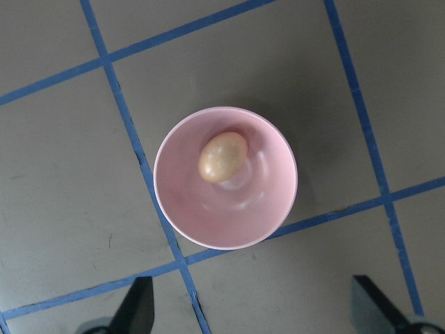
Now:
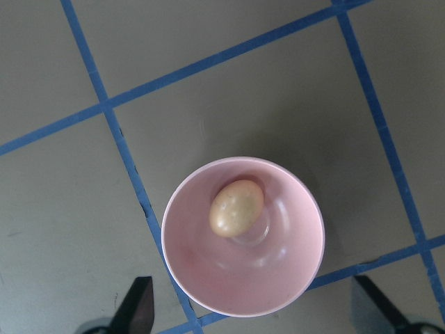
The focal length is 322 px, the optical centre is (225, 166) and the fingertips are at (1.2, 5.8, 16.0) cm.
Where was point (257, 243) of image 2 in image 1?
[240, 189]
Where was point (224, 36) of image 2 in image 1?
out of view
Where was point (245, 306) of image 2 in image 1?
[226, 241]
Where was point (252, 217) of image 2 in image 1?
[237, 164]
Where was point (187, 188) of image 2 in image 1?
[178, 134]
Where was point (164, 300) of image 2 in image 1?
[154, 240]
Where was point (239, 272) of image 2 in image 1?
[222, 214]
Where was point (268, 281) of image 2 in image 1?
[247, 221]
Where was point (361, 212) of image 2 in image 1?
[333, 166]
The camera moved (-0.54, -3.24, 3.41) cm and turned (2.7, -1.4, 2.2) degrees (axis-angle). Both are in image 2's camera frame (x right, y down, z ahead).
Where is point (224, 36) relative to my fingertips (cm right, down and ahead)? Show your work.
Match in image 1: out of view, so can't triangulate
Estimated depth: about 30.6 cm
Right of the camera = (x - centre x) * depth / focal length = (224 - 225) * 30.6 / 322 = -0.1 cm
Down from the camera = (y - centre y) * depth / focal length = (36 - 166) * 30.6 / 322 = -12.4 cm
Offset = (right, down, depth) - fingertips = (-0.1, -12.4, 30.6) - (1.2, 5.8, 16.0) = (-1.3, -18.2, 14.6) cm
Between the fingers? no
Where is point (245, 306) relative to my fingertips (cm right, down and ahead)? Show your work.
Match in image 1: (226, 241)
Lens distortion: small
Without the rotation = (226, 241) rotated by (-2.7, 1.4, -2.2) degrees = (237, 257)
Parallax in y = 257 - 306 = -49 px
Pixels from centre = 257 - 166 = 91 px
Depth = (focal length * move down - pixels from centre * move ahead) / parallax = (322 * (-3.24) - 91 * 3.41) / (-49) = (-1043.28 - 310.31) / (-49) = -1353.59 / (-49) = 27.6 cm
Right of the camera = (x - centre x) * depth / focal length = (245 - 225) * 27.6 / 322 = 1.7 cm
Down from the camera = (y - centre y) * depth / focal length = (306 - 166) * 27.6 / 322 = 12.0 cm
Offset = (right, down, depth) - fingertips = (1.7, 12.0, 27.6) - (1.2, 5.8, 16.0) = (0.5, 6.2, 11.6) cm
Between the fingers? no
